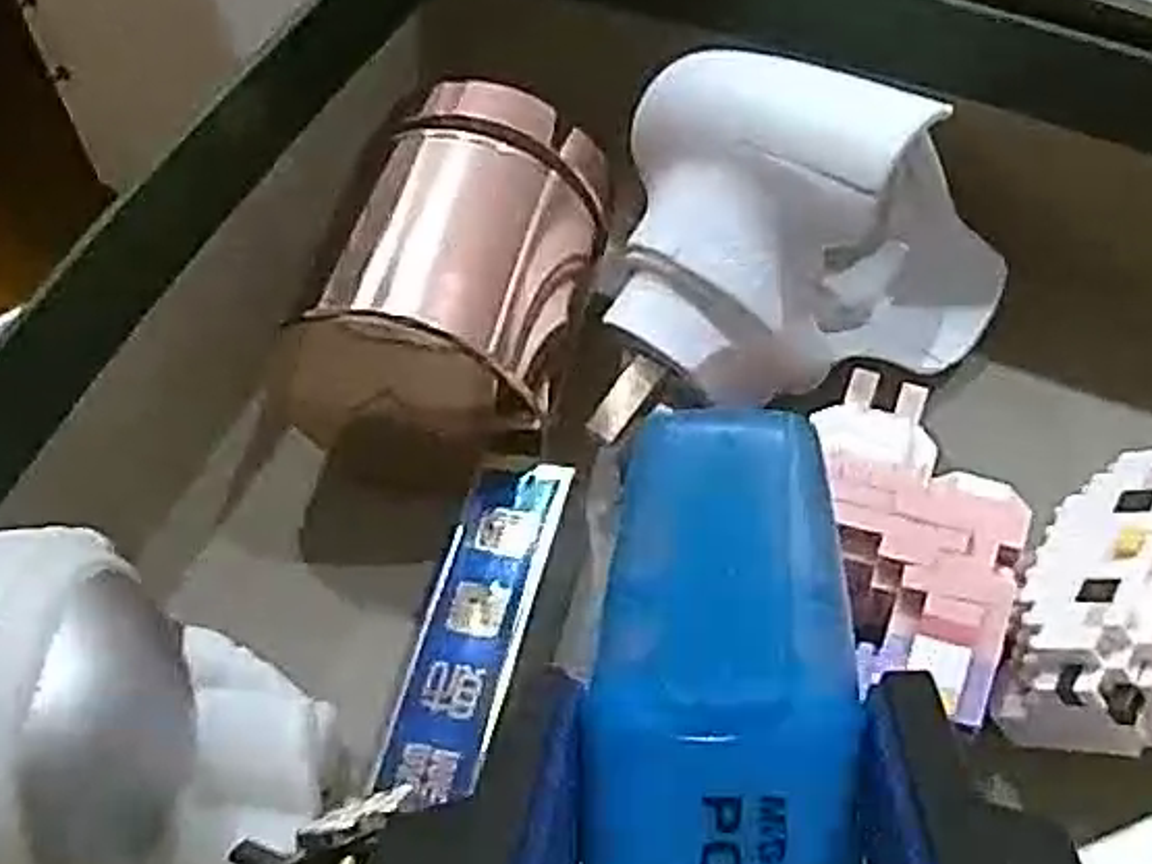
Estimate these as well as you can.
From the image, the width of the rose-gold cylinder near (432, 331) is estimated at 1.4 inches.
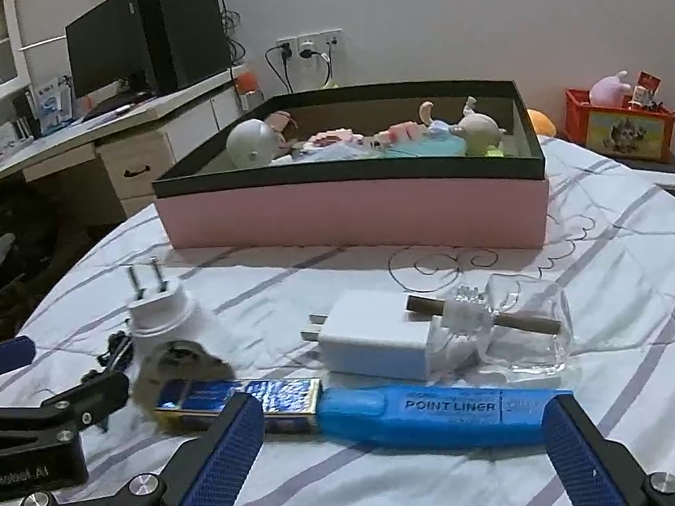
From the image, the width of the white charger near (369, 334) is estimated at 1.6 inches.
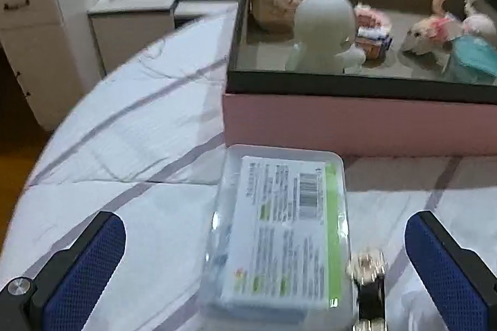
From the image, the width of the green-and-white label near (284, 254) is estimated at 1.7 inches.
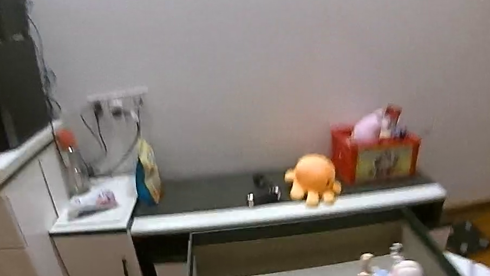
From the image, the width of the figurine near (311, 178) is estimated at 6.1 inches.
